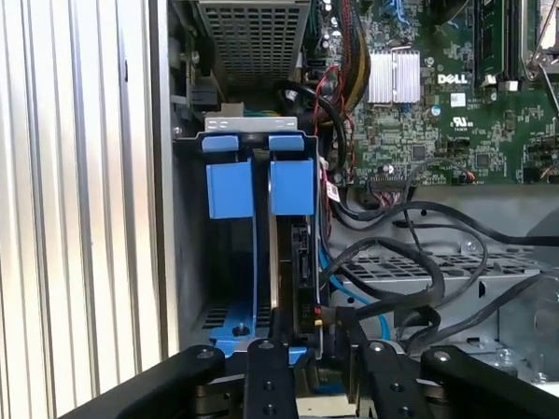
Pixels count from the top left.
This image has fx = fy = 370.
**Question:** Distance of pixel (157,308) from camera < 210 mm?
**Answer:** No

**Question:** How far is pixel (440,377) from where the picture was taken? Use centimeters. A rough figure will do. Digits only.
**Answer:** 9

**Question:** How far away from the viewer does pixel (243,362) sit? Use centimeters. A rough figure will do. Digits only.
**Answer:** 11

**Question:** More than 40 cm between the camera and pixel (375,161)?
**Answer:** No

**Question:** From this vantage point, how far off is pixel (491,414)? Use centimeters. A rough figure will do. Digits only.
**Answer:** 8

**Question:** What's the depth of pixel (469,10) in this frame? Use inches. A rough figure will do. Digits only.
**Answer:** 12

